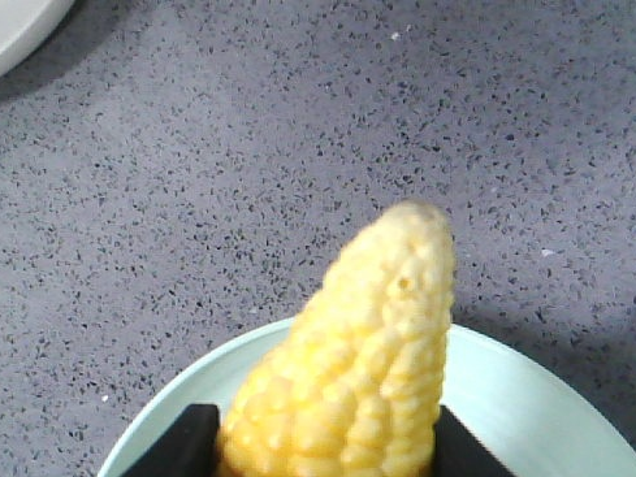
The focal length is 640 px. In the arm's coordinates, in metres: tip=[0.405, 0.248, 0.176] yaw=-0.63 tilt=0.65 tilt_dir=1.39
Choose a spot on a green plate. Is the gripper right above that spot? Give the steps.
Green plate: pixel (532, 421)
Spot straight below the gripper: (321, 449)
Error right in the image ≈ 0.040 m
Error up in the image ≈ 0.007 m
Image right, in the arm's axes = (cos(yaw), sin(yaw)) = (cos(-0.63), sin(-0.63)) = (0.808, -0.589)
Image up, in the arm's axes = (-sin(yaw), cos(yaw)) = (0.589, 0.808)
Move = error right × image right + error up × image up = 0.040 × (0.808, -0.589) + 0.007 × (0.589, 0.808) = (0.036, -0.018) m
Goal = tip + move = (0.405, 0.248) + (0.036, -0.018) = (0.441, 0.230) m
Length of the move = √(0.036² + (-0.018)²) = 0.040 m
Lined up (within 0.02 m)? 0.040 ≥ 0.02, so no
